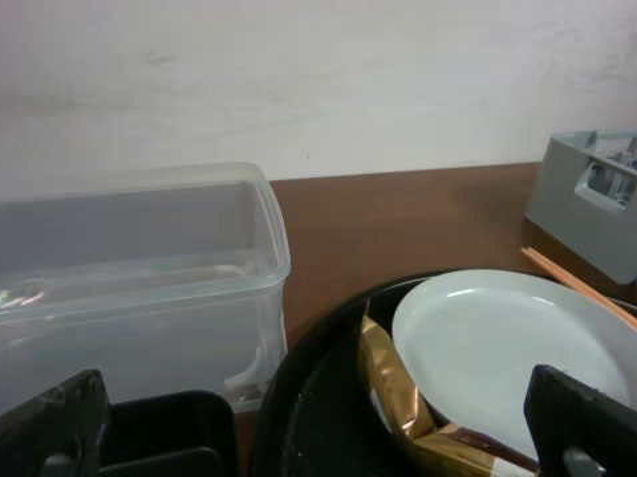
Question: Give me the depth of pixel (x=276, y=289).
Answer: Maybe 24.8 centimetres.

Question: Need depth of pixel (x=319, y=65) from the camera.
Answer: It's about 56.5 centimetres away.

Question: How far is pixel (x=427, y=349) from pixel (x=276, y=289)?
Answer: I'd say 15.0 centimetres.

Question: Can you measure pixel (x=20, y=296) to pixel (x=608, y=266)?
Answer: Best guess: 56.0 centimetres.

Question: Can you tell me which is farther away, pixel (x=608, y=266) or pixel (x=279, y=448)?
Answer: That would be pixel (x=608, y=266).

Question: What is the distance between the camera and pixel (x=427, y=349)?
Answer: The depth is 33.4 centimetres.

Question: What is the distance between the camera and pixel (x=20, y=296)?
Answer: It's 38.8 centimetres away.

